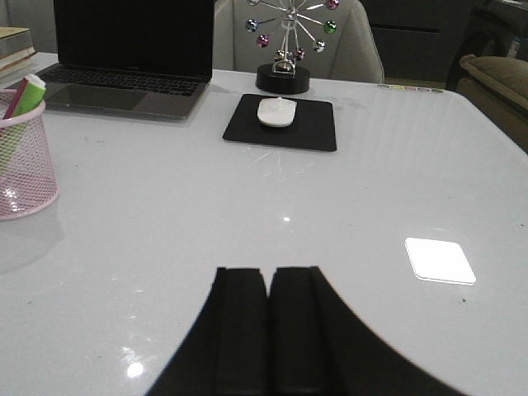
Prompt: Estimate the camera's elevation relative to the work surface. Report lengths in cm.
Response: 24.8 cm.

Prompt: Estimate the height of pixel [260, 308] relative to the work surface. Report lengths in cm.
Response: 17.3 cm.

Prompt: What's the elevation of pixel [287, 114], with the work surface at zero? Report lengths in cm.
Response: 2.1 cm.

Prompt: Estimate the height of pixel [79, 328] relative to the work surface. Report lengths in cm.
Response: 0.0 cm.

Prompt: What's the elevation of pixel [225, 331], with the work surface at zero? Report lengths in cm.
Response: 17.6 cm.

